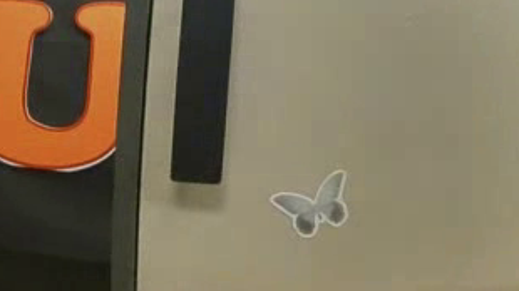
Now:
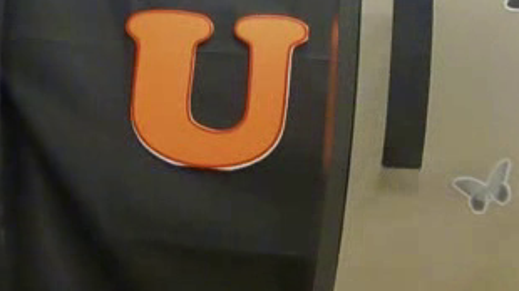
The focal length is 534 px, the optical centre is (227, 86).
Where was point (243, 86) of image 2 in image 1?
[83, 79]
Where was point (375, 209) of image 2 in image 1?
[173, 228]
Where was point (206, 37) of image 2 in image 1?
[45, 26]
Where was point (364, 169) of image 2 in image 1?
[155, 178]
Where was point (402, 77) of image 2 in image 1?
[197, 68]
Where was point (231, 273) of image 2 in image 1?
[78, 282]
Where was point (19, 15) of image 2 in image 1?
out of view
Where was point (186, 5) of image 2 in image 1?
out of view
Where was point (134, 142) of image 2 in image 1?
out of view
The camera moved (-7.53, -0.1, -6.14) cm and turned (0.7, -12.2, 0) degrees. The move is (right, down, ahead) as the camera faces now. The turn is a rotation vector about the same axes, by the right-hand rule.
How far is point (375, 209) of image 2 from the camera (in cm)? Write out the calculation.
Same point in image 1: (173, 228)
Lens distortion: too large to triangulate
Depth ≈ 37.9 cm
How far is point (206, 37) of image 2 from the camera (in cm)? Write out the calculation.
Same point in image 1: (45, 26)
Lens distortion: too large to triangulate
Depth ≈ 89.7 cm
